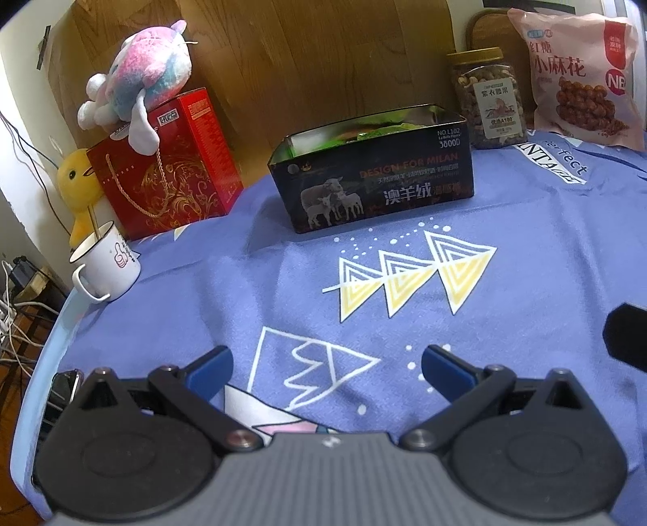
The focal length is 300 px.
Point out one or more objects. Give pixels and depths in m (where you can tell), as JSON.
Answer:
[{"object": "open black tin box", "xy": [375, 181], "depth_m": 0.280}, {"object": "pink plush toy", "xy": [141, 77], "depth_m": 0.255}, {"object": "white mug", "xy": [106, 263], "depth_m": 0.316}, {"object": "nut jar", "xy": [489, 97], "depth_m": 0.323}, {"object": "yellow duck", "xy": [76, 181]}, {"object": "phone", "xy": [61, 394]}]

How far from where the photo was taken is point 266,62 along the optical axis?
0.38m

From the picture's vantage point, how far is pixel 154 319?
280 millimetres

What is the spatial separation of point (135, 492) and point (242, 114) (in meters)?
0.52

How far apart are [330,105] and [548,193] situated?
350 millimetres

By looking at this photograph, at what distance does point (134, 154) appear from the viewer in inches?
13.59

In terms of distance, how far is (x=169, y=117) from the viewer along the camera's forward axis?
319mm

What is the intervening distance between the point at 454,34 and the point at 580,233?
37.9 centimetres

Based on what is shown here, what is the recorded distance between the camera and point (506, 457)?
0.05m

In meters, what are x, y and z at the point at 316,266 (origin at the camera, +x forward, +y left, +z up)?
(0.269, 0.014, 0.010)

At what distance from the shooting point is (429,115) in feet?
1.11

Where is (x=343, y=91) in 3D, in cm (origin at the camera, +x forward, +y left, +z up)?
(41.4, -1.9, 29.8)

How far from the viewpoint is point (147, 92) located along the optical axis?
281 millimetres

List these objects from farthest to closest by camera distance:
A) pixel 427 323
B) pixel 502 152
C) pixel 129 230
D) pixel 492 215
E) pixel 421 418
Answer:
pixel 129 230 → pixel 502 152 → pixel 492 215 → pixel 427 323 → pixel 421 418

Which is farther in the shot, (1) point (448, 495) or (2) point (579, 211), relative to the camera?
(2) point (579, 211)

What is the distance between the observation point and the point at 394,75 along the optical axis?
0.39 metres

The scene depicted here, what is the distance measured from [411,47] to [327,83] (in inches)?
5.92
